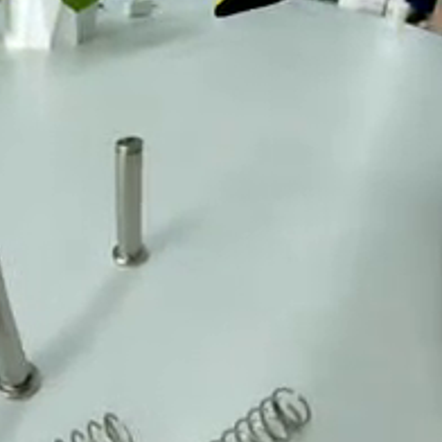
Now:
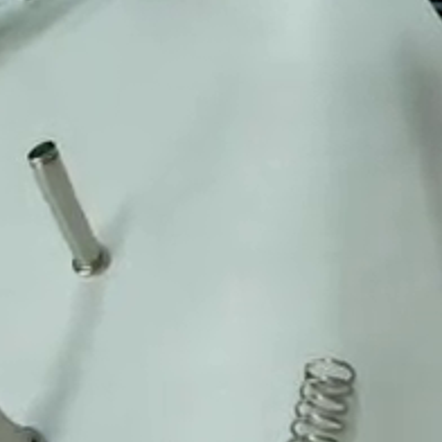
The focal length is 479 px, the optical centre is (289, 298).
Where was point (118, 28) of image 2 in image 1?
[208, 72]
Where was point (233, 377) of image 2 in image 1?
[224, 383]
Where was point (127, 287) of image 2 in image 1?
[155, 286]
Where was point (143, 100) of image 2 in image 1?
[213, 142]
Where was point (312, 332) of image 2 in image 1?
[292, 371]
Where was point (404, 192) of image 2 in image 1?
[413, 287]
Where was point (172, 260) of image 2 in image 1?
[201, 277]
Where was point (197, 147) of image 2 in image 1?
[249, 196]
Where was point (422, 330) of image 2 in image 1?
[396, 397]
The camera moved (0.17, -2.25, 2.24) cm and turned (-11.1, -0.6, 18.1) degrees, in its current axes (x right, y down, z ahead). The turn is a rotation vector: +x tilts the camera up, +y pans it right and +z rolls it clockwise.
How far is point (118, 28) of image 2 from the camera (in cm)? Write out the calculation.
Same point in image 1: (208, 72)
Lens distortion: too large to triangulate
Estimated depth ≈ 40.1 cm
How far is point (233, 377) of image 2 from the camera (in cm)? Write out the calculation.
Same point in image 1: (224, 383)
Lens distortion: small
Without the rotation = (224, 383) rotated by (11.1, 0.6, -18.1) degrees = (245, 306)
Shift in y = 306 - 377 = -71 px
Pixels from centre = 306 - 298 = 8 px
Depth = (focal length × move down - pixels from centre × move ahead) / shift = (479 × (-2.25) - 8 × 2.24) / (-71) = (-1077.75 - 17.92) / (-71) = -1095.67 / (-71) = 15.4 cm
